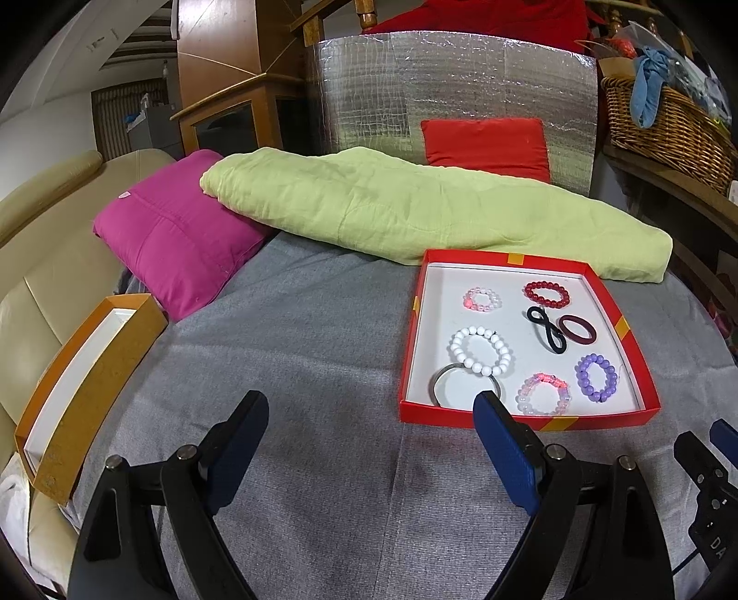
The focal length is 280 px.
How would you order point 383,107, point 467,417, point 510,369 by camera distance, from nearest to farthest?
point 467,417
point 510,369
point 383,107

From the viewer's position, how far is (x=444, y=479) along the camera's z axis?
0.182m

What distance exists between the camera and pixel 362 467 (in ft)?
0.652

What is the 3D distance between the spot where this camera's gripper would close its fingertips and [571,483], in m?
0.097

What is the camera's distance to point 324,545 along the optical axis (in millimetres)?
149

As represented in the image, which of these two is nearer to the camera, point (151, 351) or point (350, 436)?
point (350, 436)

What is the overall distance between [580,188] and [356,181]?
83.3 centimetres

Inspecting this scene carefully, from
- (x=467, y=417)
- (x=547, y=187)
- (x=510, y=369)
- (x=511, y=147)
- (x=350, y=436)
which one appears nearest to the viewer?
(x=467, y=417)

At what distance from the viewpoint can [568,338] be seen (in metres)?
0.266

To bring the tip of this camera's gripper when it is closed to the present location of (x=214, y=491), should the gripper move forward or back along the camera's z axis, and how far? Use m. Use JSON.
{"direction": "back", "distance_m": 0.073}

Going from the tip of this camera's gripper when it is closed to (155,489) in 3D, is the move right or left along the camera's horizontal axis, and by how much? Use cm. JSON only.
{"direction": "left", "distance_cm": 6.0}

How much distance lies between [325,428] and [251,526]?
0.109 metres

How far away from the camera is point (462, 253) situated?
15.40 inches

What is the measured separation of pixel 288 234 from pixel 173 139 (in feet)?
14.026

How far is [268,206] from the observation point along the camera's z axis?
408mm

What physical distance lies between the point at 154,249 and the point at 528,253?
613mm

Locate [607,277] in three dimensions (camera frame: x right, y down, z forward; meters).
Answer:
(0.404, -0.067, 0.350)

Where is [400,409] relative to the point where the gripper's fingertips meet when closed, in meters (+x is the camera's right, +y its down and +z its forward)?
(0.025, 0.038, 0.084)

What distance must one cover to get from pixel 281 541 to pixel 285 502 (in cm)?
3.3

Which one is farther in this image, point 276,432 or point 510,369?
point 510,369

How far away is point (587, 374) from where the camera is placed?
0.216 metres

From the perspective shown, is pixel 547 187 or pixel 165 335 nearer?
pixel 165 335

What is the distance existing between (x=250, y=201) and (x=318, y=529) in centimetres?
44.8

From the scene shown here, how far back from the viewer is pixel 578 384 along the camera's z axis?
21.8 cm

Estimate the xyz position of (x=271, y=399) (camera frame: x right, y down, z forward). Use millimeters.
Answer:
(-94, 80, 256)

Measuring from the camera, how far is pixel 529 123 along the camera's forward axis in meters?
0.640

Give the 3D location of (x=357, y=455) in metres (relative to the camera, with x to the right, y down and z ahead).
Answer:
(-0.009, 0.110, 0.207)
